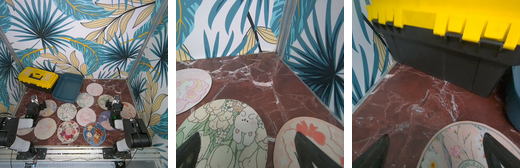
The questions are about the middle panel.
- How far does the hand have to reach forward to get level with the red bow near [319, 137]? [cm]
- 6.2 cm
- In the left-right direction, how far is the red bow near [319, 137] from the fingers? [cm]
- Right by 14.5 cm
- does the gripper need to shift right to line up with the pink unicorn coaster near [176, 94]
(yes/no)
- No
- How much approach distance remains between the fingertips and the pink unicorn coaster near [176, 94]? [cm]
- 15.6 cm
